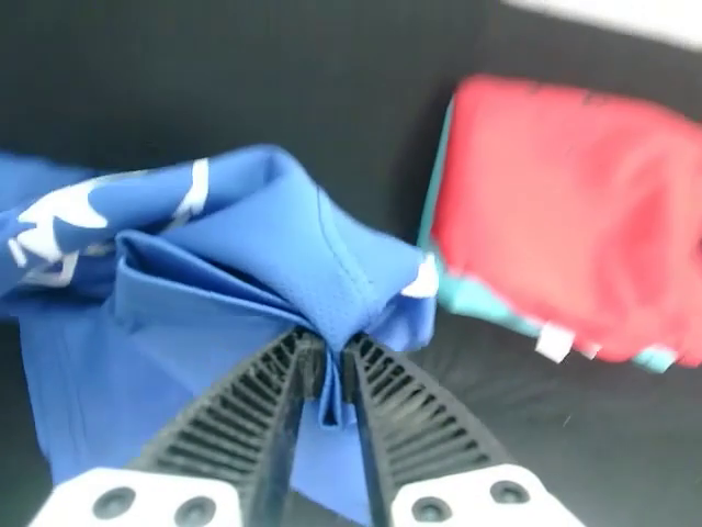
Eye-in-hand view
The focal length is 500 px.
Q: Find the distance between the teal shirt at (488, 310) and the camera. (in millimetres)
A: It's roughly 292 millimetres from the lens.
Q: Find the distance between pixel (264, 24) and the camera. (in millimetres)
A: It's roughly 343 millimetres from the lens.
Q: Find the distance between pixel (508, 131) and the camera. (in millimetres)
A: It's roughly 292 millimetres from the lens.
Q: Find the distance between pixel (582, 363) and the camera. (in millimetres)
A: It's roughly 315 millimetres from the lens.
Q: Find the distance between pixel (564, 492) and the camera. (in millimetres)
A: It's roughly 295 millimetres from the lens.
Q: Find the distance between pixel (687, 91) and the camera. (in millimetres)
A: It's roughly 367 millimetres from the lens.
